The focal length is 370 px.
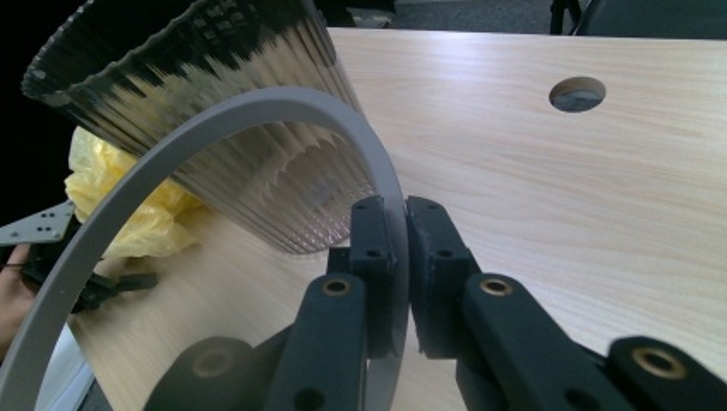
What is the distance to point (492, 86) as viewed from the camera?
1.387ft

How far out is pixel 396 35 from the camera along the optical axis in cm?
55.2

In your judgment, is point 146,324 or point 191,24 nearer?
point 191,24

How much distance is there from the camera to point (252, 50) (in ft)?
0.724

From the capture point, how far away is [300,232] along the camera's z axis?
1.164 ft

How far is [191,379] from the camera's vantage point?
52 millimetres

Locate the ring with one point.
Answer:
(213, 129)

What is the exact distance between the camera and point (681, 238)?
0.269 metres

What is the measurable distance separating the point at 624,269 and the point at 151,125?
0.339 metres

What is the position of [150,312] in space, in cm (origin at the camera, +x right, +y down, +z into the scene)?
(-25.9, 13.1, 45.1)

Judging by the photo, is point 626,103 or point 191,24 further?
point 626,103

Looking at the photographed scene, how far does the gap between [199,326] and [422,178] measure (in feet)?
0.955

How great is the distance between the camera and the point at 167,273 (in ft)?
1.565

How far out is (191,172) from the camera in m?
0.267

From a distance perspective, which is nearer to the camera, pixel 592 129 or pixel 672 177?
pixel 672 177

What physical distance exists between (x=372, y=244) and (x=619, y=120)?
35.6cm

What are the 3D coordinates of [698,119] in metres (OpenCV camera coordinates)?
(0.282, -0.072, 0.311)

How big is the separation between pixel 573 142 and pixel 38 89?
42.7 centimetres
